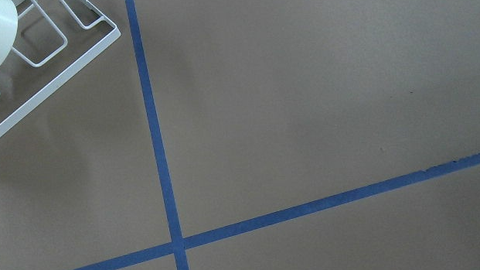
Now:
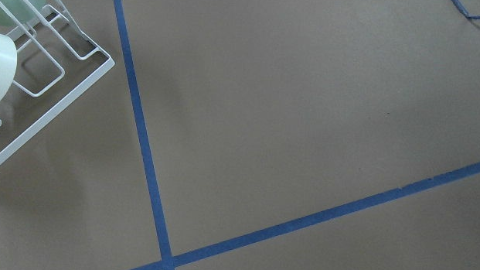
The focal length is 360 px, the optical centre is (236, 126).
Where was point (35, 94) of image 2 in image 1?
[36, 64]
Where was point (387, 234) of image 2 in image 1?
[410, 217]
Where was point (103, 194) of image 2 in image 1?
[110, 171]
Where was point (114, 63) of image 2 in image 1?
[120, 34]
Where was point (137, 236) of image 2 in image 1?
[146, 216]
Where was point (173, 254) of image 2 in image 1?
[184, 235]
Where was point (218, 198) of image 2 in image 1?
[231, 177]
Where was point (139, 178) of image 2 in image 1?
[147, 155]
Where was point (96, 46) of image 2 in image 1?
[101, 15]
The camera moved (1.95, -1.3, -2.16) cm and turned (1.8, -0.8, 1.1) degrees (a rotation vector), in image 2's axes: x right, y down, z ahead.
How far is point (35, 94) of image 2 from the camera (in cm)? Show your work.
Same point in image 1: (36, 64)
Lens distortion: small
With the camera's turn undone = (36, 64) rotated by (-1.8, 0.8, -1.1) degrees = (42, 80)
Shift in y = 80 - 94 = -14 px
Pixels from centre = 80 - 126 = -46 px
Depth = (focal length * move down - pixels from centre * move ahead) / shift = (360 * (-1.3) - (-46) * (-2.16)) / (-14) = (-468 - 99.36) / (-14) = -567.36 / (-14) = 40.5 cm
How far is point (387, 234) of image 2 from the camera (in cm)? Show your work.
Same point in image 1: (410, 217)
Lens distortion: small
With the camera's turn undone = (410, 217) rotated by (-1.8, 0.8, -1.1) degrees = (420, 226)
Shift in x = 420 - 387 = 33 px
Pixels from centre = 420 - 236 = 184 px
Depth = (focal length * move right - pixels from centre * move ahead) / shift = (360 * 1.95 - 184 * (-2.16)) / 33 = (702 - (-397.44)) / 33 = 1099.44 / 33 = 33.3 cm
